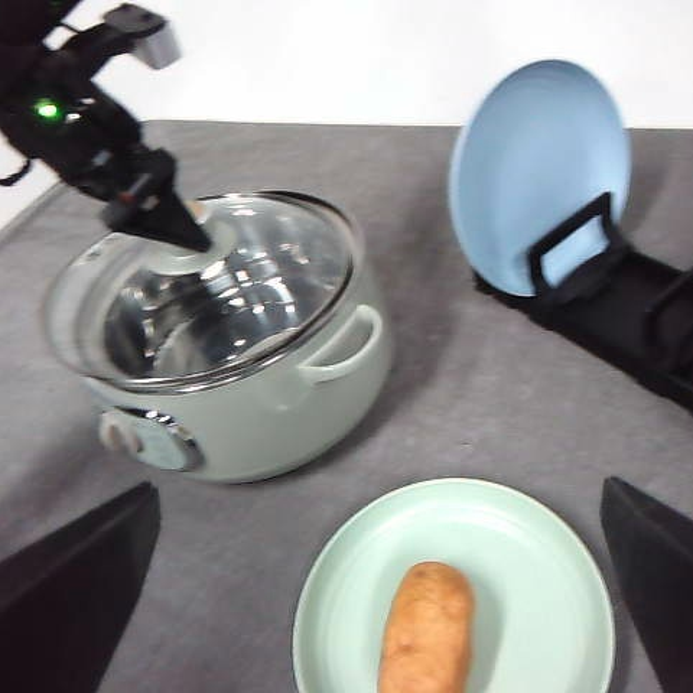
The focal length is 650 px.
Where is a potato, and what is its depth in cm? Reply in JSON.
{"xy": [426, 628], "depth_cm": 38.2}
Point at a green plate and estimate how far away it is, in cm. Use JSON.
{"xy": [527, 579], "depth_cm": 43.7}
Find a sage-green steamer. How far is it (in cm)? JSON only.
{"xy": [298, 419], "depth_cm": 48.1}
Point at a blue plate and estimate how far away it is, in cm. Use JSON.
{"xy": [542, 152], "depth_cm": 59.0}
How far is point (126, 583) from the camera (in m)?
0.108
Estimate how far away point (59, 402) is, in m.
0.665
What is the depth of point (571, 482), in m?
0.486
